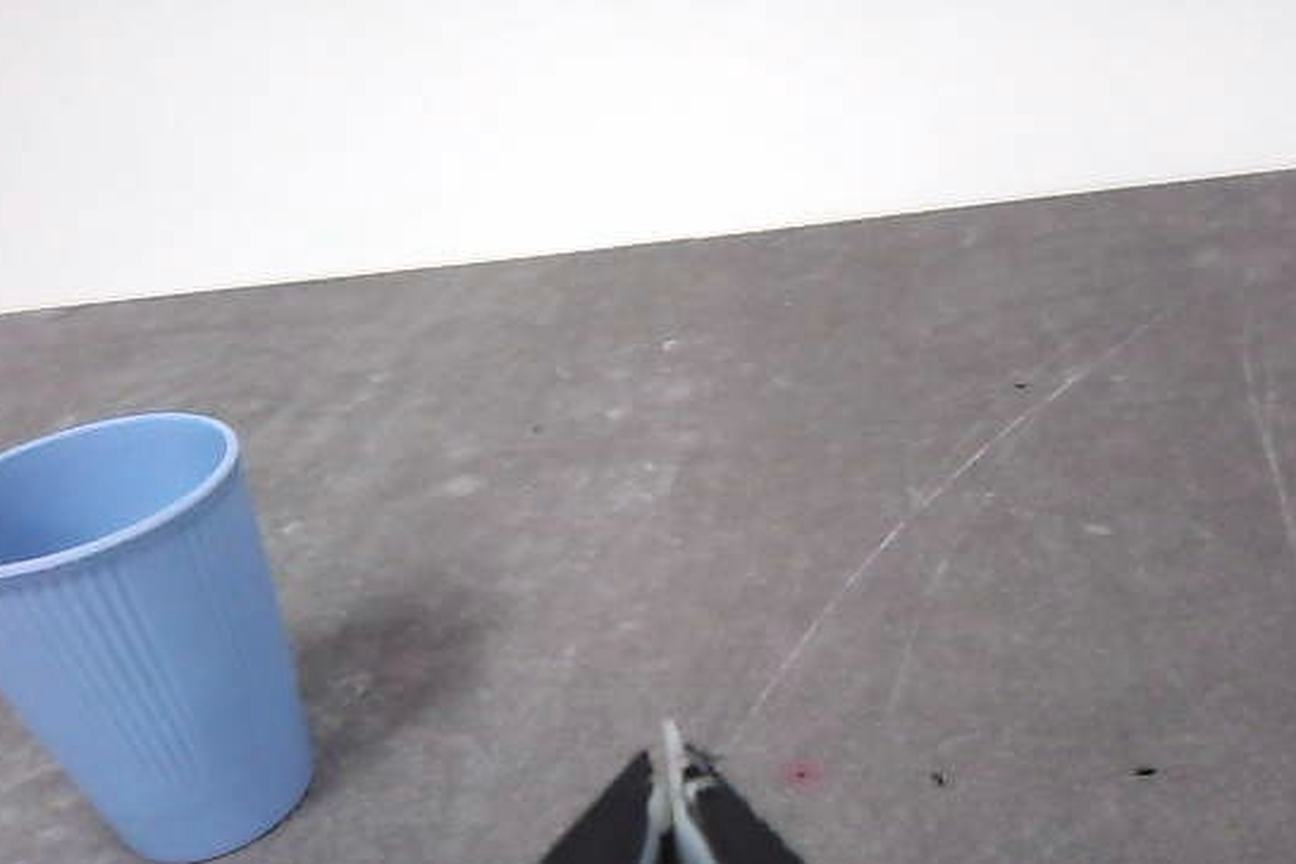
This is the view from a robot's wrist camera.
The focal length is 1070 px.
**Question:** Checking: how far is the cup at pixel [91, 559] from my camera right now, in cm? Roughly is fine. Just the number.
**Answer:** 24

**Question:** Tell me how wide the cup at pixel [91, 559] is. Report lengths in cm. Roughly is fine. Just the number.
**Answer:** 7

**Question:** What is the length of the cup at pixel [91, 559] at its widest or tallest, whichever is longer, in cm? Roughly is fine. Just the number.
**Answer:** 12

